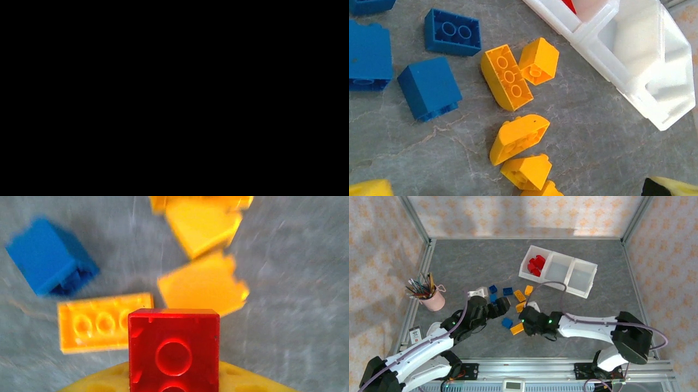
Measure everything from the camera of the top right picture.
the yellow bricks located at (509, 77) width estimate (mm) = 37
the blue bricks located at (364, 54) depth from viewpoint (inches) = 6.7
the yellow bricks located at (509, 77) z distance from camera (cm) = 26.3
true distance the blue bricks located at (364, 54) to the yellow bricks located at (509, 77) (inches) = 5.3
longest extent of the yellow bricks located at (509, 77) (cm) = 6.3
